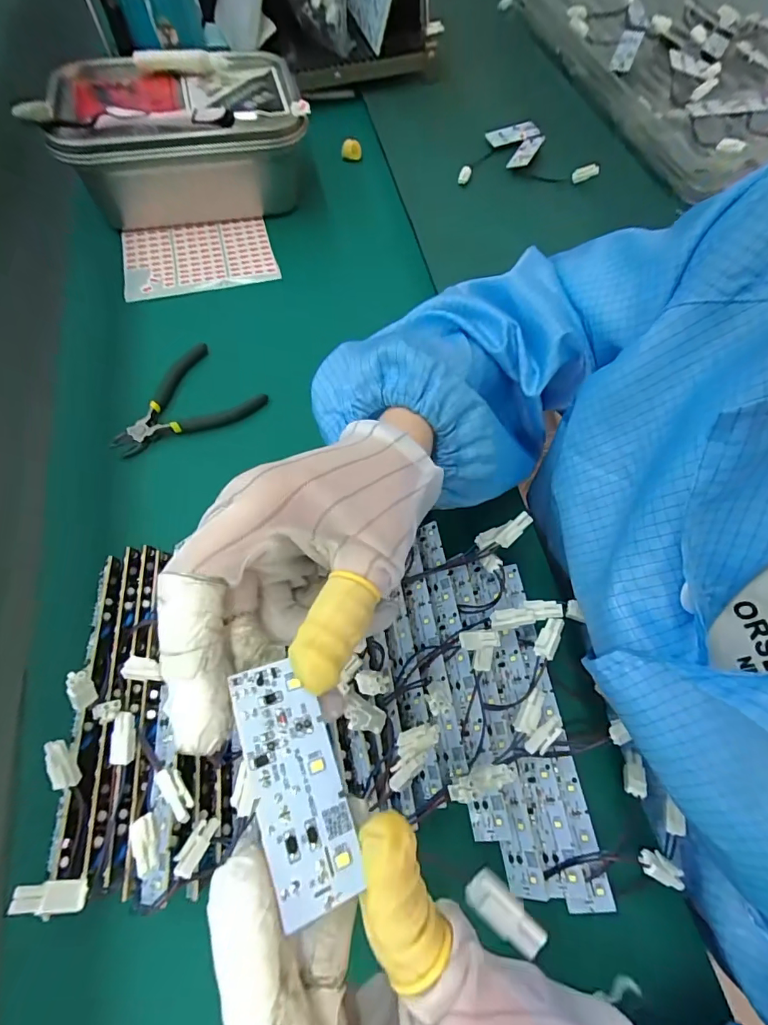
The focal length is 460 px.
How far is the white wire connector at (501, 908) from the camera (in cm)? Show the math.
Edges: (470, 880), (541, 951)
True size ≈ 3.2 cm
Size in the image = √((541 − 470)² + (951 − 880)²) = 100 px
Depth = focal length × true size ÷ size in the image = 460 × 3.2 ÷ 100 = 14.7 cm
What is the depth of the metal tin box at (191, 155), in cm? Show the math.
Edges: (48, 148), (308, 135)
True size ≈ 27.2 cm
Size in the image = √((308 − 48)² + (148 − 135)²) = 260 px
Depth = focal length × true size ÷ size in the image = 460 × 27.2 ÷ 260 = 48.1 cm
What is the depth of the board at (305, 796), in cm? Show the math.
Edges: (265, 665), (328, 913)
True size ≈ 7.2 cm
Size in the image = √((328 − 265)² + (913 − 665)²) = 256 px
Depth = focal length × true size ÷ size in the image = 460 × 7.2 ÷ 256 = 12.9 cm
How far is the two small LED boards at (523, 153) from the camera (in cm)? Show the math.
Edges: (495, 129), (526, 167)
True size ≈ 5.8 cm
Size in the image = √((526 − 495)² + (167 − 129)²) = 49 px
Depth = focal length × true size ÷ size in the image = 460 × 5.8 ÷ 49 = 54.4 cm
